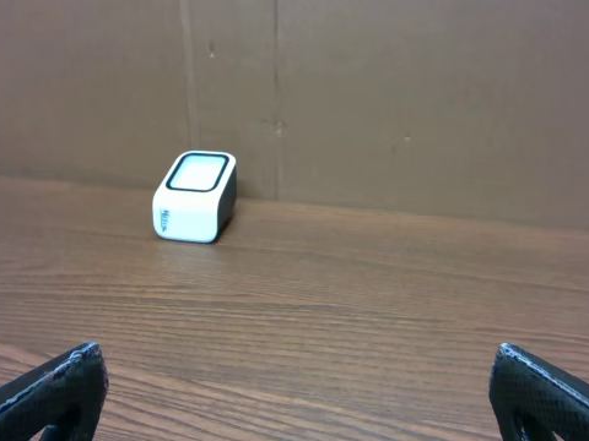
### What is the distance between the camera and the brown cardboard wall located at 460,99, in cm?
53.7 cm

### What's the depth of the surface at 468,36 in this frame, in cm?
50.4 cm

### Where along the depth axis is the surface at 21,115, counting from the camera, in cm?
71.9 cm

### From where the camera sits, does the surface at 433,28 lie nearer than the surface at 506,325? True or false?
False

### what is distance of the surface at 287,398 to the camera
Answer in cm.
30.5 cm

### Depth estimate for the surface at 270,54, please. Answer in cm.
57.0 cm

### Judge whether the surface at 377,107 lies more than 87 cm away from the camera. True or false?
False

